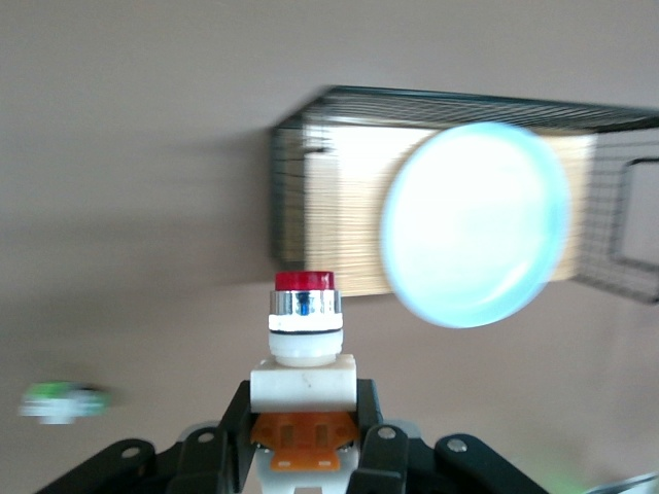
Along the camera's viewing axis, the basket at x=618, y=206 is 0.611 meters out.
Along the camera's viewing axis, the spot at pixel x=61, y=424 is 0.467 meters out.
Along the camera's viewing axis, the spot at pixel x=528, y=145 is 0.347 meters out.
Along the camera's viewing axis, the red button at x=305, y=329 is 0.148 meters out.
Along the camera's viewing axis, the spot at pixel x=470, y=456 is 0.103 meters out.
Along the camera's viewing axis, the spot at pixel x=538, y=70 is 0.532 meters out.
